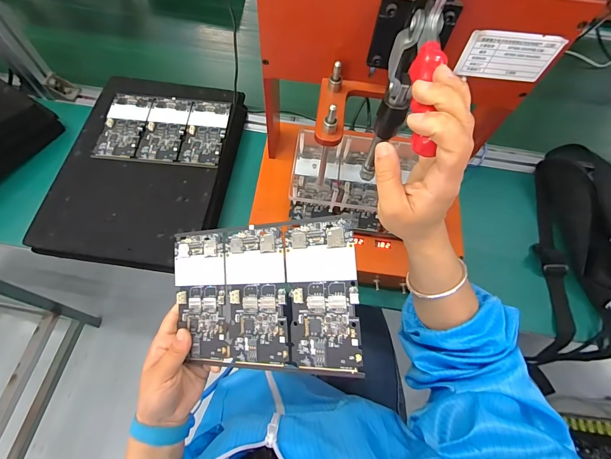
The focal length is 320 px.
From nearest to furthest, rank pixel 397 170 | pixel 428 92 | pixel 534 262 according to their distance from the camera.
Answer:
pixel 428 92
pixel 397 170
pixel 534 262

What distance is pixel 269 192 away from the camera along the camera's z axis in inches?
19.94

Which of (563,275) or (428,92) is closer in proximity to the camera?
(428,92)

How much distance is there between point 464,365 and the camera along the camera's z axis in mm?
339

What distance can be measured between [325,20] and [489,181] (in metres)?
0.46

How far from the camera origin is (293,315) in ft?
1.00

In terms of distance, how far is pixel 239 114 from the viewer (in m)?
0.60

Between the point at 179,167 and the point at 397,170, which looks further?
the point at 179,167

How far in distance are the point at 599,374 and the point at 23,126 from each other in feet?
5.67

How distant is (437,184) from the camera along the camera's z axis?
0.23 meters

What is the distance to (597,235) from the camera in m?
0.52

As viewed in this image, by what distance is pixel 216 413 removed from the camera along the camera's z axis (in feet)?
1.70

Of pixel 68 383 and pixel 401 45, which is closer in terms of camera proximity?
pixel 401 45

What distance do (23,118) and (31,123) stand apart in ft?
0.04

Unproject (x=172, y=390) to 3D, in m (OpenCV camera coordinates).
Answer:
(-0.135, 0.162, 0.327)

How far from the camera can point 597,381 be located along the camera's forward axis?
1123 mm

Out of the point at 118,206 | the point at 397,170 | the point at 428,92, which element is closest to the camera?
the point at 428,92

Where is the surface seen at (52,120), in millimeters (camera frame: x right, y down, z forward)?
(-460, -198, 575)

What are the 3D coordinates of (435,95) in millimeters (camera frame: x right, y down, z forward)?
(83, -86, 207)

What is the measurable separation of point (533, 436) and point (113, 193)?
22.59 inches

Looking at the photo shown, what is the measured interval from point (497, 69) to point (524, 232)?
34.9 cm

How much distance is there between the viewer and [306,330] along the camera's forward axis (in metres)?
0.30

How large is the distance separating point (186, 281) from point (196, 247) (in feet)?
0.13
